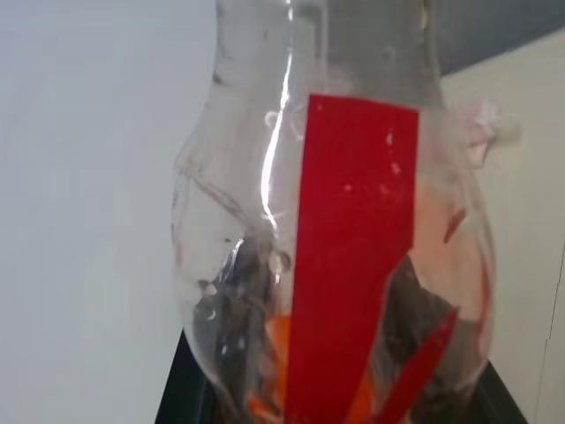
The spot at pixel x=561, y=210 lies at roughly 35.0 cm from the camera.
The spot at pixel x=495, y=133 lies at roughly 47.3 cm from the camera.
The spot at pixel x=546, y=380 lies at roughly 26.2 cm from the camera.
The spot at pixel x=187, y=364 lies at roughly 6.3 cm from the camera.
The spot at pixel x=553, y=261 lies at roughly 31.9 cm from the camera.
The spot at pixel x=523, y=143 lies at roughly 43.6 cm from the camera.
